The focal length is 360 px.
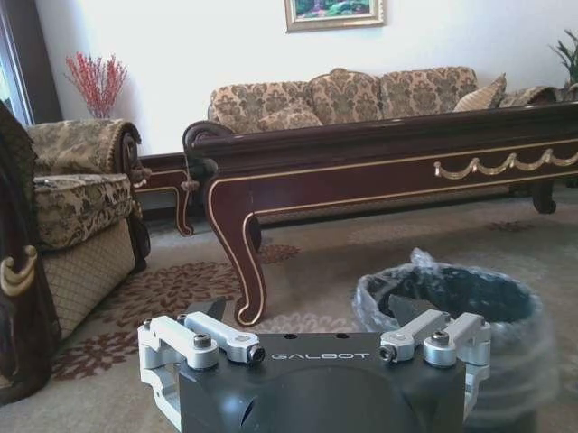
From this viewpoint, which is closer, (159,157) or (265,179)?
(265,179)

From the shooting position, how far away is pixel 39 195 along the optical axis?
0.852 m

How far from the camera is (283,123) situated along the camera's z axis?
7.775 ft

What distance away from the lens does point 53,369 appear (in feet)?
2.840

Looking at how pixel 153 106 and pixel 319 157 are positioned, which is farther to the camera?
pixel 153 106

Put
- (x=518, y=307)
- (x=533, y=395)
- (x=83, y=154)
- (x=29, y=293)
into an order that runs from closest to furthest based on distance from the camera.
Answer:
(x=533, y=395) → (x=518, y=307) → (x=29, y=293) → (x=83, y=154)

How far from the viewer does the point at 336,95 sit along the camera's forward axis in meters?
2.634

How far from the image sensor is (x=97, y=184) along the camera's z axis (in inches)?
42.05

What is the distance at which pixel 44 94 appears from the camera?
2.498m

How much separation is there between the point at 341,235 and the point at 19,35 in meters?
2.454

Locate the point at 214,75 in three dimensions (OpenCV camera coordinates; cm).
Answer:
(-59.9, -115.4, 279.1)

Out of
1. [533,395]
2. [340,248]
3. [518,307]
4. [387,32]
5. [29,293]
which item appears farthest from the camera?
[387,32]

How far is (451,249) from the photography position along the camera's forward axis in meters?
1.427

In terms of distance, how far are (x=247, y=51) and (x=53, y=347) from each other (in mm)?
2546

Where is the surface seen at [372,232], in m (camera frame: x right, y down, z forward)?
(0.417, 0.054, 1.814)

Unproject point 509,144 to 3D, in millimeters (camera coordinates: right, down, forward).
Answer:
(599, -211, 966)

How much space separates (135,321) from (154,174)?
1188 millimetres

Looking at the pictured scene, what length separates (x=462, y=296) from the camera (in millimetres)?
539

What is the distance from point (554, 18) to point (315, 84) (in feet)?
7.098

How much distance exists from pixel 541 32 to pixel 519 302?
3551 mm

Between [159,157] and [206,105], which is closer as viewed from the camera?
[159,157]

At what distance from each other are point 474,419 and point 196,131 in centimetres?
189.0

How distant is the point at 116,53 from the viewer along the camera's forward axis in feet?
8.794
